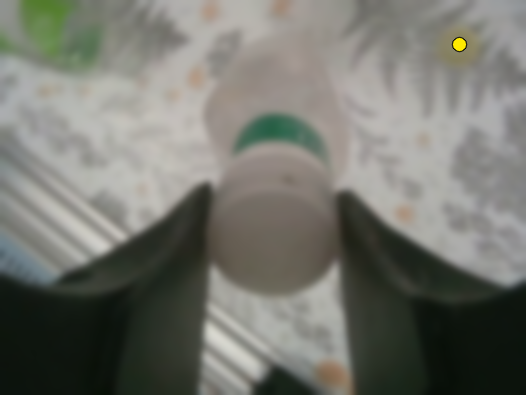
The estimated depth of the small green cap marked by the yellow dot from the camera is 35.1 centimeters.
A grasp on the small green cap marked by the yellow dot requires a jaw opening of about 3.3 centimeters.
